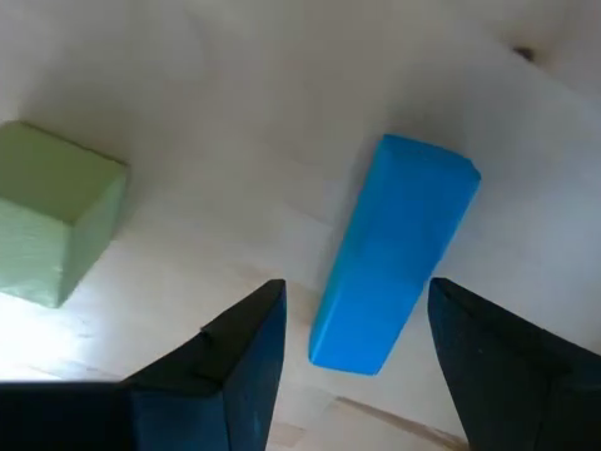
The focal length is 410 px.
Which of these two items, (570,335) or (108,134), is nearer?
(108,134)

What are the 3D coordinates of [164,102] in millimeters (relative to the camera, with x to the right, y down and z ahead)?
(-35, -32, 107)

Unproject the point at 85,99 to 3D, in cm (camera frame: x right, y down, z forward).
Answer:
(-5.5, -3.3, 10.8)

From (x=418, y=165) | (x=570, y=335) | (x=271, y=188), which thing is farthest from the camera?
(x=570, y=335)

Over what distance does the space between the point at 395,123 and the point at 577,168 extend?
55 millimetres

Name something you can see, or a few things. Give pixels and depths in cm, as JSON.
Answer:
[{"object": "light green block", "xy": [24, 214], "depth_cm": 8.9}, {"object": "blue bar block", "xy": [392, 271], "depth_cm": 11.1}]

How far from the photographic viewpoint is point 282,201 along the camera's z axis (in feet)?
0.39

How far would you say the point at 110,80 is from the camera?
0.346ft

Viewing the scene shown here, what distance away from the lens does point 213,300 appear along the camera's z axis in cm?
14.1

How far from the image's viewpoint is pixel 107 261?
0.13 meters

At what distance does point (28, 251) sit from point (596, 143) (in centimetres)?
14.5

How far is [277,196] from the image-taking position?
0.12 meters

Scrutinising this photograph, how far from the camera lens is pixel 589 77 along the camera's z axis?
0.10 m

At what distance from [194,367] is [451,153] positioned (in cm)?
7.9

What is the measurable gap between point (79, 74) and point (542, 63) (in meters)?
0.12

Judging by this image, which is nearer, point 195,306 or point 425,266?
point 425,266

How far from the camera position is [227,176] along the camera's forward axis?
117 mm

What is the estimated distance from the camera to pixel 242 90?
0.10 metres
